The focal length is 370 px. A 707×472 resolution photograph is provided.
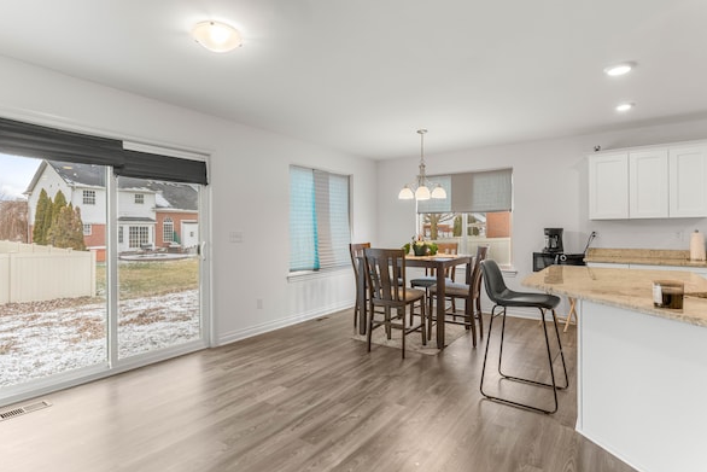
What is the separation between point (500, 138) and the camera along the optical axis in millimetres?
5160

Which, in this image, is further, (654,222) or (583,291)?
(654,222)

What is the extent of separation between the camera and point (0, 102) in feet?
8.38

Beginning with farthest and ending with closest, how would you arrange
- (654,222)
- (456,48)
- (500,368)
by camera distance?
(654,222)
(500,368)
(456,48)

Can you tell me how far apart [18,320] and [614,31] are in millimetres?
4628

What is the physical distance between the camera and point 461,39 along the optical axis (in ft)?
8.18

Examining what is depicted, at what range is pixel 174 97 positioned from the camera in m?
3.42

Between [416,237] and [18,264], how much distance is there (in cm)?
510

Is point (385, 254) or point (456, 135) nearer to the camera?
point (385, 254)

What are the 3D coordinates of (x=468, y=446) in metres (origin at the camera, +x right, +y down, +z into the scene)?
(0.66, 1.20, 2.15)

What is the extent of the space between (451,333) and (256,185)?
2.95 m

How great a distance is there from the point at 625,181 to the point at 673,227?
794 mm

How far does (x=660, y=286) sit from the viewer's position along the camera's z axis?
165 cm

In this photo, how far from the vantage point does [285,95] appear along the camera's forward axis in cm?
347

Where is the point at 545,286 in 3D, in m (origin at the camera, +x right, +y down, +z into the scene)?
(1.13, 0.30, 2.23)

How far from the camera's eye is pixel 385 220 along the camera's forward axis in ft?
22.0

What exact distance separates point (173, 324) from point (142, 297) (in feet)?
1.41

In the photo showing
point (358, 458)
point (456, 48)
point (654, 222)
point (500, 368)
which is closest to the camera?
point (358, 458)

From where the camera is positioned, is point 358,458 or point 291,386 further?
point 291,386

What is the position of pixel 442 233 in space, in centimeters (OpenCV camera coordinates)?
(147, -4, 628)

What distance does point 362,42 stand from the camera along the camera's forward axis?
8.26 ft

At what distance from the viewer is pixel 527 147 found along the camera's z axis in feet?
17.7

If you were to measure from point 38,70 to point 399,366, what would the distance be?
148 inches
